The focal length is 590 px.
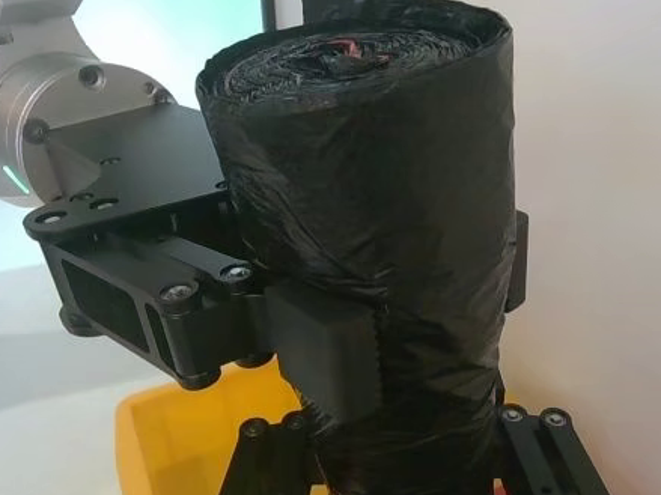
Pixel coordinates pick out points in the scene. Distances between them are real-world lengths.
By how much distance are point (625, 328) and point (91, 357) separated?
475 millimetres

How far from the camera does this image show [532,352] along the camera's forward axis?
1.452 ft

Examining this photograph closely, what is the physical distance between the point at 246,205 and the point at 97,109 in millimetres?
135

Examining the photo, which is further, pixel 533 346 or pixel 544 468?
pixel 533 346

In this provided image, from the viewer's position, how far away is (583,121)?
34.5 centimetres

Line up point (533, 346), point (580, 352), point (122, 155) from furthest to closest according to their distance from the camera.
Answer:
point (533, 346) > point (580, 352) > point (122, 155)

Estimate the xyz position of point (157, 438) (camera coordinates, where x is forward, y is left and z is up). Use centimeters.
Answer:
(43.9, 12.6, -14.0)

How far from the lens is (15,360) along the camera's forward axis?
0.587m

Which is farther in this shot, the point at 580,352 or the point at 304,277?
the point at 580,352

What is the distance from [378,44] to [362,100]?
1.07 inches

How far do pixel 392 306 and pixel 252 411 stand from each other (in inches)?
15.49

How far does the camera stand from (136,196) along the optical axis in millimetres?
133

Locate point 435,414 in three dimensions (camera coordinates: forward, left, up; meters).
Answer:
(0.113, -0.021, -0.032)

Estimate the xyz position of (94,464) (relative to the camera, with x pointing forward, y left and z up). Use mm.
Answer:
(461, 180, -166)

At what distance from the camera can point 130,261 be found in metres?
0.113

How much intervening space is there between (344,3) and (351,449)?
0.290 ft

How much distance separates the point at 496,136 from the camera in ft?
0.289

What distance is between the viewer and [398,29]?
0.103m

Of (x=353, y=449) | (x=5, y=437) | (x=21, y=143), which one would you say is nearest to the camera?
(x=353, y=449)

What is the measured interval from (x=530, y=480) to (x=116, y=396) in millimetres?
475

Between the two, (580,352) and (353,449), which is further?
(580,352)

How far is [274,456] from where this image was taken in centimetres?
13.8

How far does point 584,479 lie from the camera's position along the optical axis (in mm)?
122
